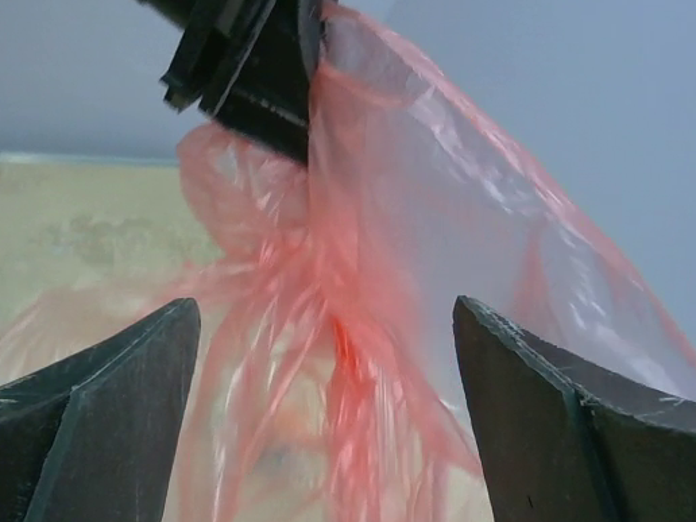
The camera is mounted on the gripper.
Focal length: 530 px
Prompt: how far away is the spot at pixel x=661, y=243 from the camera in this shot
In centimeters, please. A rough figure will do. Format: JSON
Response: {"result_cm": 56}

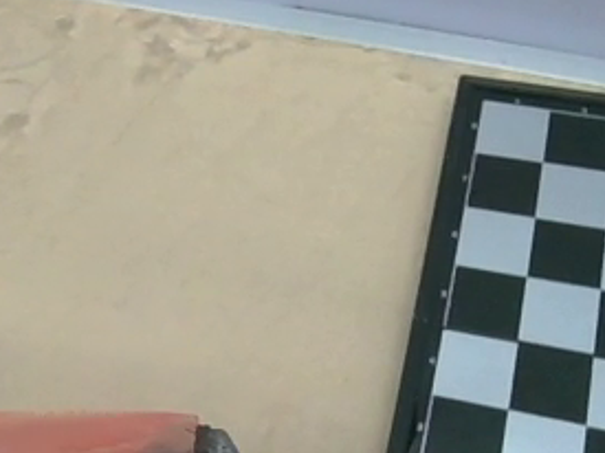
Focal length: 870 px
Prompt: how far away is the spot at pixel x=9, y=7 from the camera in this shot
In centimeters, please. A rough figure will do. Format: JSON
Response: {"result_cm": 59}

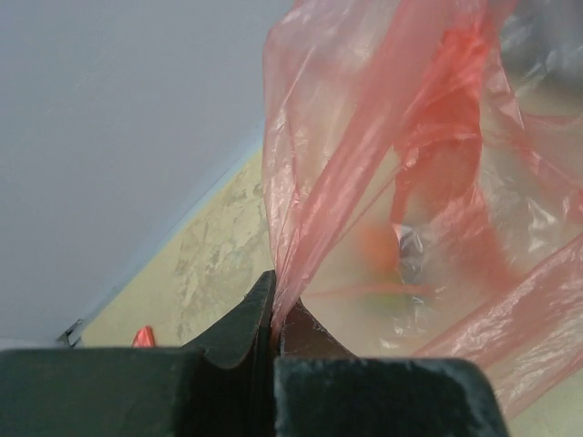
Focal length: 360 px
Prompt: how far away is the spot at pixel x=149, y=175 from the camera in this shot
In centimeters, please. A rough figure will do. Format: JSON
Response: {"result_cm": 54}

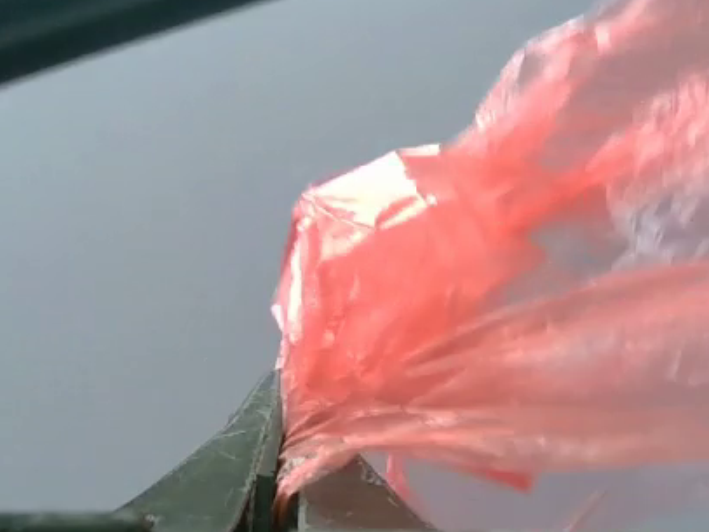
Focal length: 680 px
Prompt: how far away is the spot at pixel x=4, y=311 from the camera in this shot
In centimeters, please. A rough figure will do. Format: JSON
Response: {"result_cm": 54}

